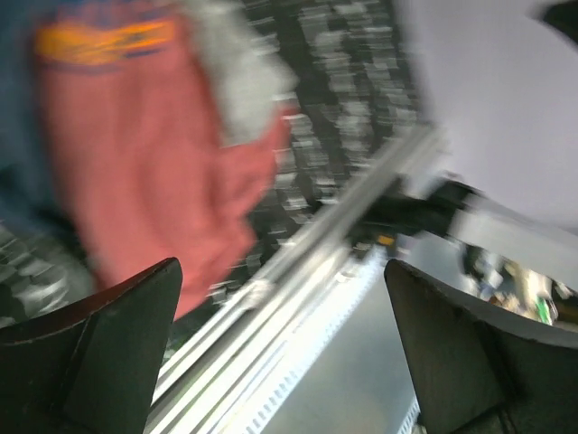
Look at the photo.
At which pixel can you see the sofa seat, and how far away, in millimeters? The camera can't see the sofa seat from here.
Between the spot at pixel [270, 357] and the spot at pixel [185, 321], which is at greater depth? Looks like the spot at pixel [270, 357].
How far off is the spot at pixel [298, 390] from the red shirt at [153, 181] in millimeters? Best guess: 368 millimetres.
